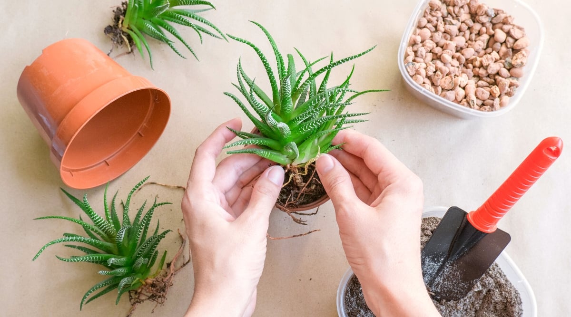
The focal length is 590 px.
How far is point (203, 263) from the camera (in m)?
0.48
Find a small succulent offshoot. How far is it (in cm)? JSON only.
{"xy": [294, 108], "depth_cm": 52.8}
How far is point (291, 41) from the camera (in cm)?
68.9
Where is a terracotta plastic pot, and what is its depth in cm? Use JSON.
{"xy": [91, 111], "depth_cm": 54.3}
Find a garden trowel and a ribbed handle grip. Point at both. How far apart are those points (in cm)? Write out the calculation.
Garden trowel: pixel (479, 230), depth ≈ 55.5 cm
Ribbed handle grip: pixel (516, 185), depth ≈ 48.8 cm
Offset in the image plane ≈ 4.6 cm
Depth offset = 55.5 - 48.8 = 6.7 cm
Distance = √(offset in the image plane² + depth offset²) = √(4.6² + 6.7²) = 8.1 cm
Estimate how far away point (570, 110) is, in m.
0.68
